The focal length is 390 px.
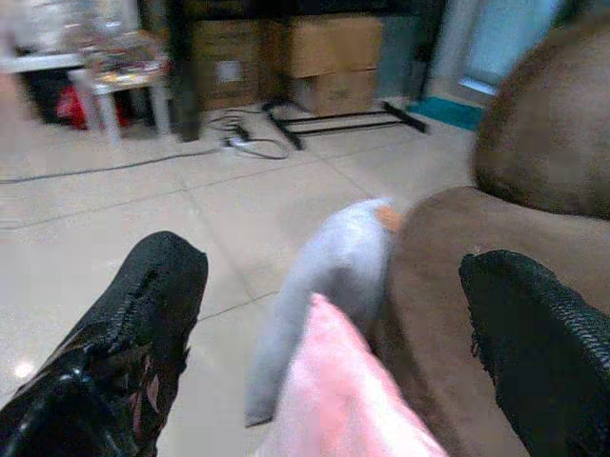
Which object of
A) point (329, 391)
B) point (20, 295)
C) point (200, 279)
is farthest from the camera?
point (20, 295)

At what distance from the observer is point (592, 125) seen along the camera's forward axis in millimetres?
561

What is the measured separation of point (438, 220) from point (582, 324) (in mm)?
529

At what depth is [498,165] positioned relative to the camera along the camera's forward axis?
613mm

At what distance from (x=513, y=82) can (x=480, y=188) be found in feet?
0.570

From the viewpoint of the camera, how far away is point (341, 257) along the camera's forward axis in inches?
19.89

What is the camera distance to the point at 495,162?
0.616 m

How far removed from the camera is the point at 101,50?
1312mm

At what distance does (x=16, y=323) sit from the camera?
83.3 centimetres

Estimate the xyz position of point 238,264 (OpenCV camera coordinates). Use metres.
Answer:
(-0.176, 0.104, 1.017)

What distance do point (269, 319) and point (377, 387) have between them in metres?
0.322

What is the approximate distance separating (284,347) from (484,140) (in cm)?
45.9

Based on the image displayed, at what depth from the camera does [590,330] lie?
0.062m

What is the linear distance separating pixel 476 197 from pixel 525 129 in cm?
12.3

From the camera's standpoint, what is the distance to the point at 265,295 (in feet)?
3.086

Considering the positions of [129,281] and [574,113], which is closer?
[129,281]

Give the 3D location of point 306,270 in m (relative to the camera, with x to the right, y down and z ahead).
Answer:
(0.000, 0.068, 0.573)

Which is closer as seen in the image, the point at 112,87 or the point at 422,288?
the point at 422,288

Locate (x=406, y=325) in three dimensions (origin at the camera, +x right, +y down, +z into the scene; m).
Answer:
(0.116, 0.116, 0.447)

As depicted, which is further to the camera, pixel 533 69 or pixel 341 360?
pixel 533 69

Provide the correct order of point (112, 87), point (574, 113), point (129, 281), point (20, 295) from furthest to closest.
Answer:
point (112, 87) > point (20, 295) > point (574, 113) > point (129, 281)

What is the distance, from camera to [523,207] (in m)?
0.611

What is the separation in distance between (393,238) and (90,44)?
1.301 meters
